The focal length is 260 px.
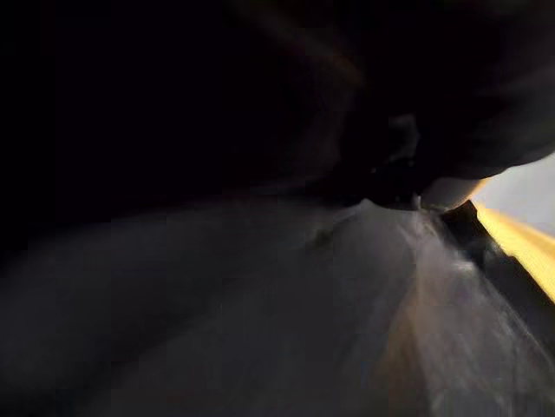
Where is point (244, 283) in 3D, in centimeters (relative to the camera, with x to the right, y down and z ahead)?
(-1.1, 1.7, 6.9)

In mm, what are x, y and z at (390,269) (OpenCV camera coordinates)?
(45, 22, 112)

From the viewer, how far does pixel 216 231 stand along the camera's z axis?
0.222 feet

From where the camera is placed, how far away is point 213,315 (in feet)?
0.20

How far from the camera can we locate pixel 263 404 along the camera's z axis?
0.07m

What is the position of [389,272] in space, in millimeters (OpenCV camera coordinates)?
(45, 23, 111)

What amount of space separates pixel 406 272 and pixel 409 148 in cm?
5.9

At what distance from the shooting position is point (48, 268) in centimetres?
4.5

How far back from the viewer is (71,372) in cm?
4.4

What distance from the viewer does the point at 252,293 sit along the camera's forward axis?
0.223 feet

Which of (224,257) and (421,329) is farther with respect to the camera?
(421,329)

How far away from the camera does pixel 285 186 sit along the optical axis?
101 millimetres

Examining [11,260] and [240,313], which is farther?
[240,313]

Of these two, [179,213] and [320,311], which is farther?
[320,311]

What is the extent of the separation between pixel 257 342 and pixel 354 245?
59 mm

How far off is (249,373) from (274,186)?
0.06 m

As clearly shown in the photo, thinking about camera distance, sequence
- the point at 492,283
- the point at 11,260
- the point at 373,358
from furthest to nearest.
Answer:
the point at 492,283
the point at 373,358
the point at 11,260

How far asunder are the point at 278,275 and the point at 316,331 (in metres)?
0.02

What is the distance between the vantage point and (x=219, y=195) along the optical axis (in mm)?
69

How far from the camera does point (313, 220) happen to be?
0.323ft

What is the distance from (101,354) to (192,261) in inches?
0.92

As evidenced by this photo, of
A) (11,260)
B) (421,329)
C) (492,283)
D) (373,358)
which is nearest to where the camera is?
(11,260)

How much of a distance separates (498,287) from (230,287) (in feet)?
0.62
